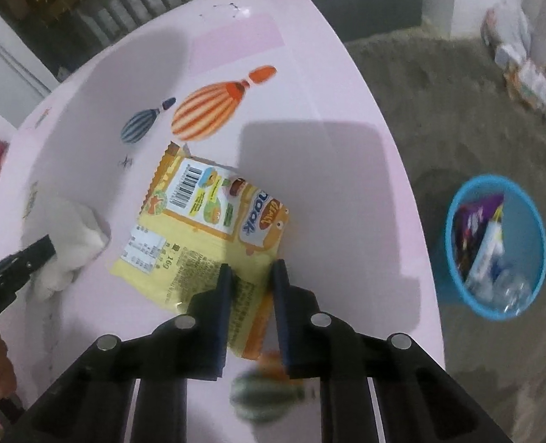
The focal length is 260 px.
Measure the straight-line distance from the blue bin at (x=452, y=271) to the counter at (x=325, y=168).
12.9 in
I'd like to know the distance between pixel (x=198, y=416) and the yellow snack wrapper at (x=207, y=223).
4.1 in
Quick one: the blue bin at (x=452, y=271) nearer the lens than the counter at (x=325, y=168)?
no
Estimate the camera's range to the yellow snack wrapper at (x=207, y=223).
5.2 in
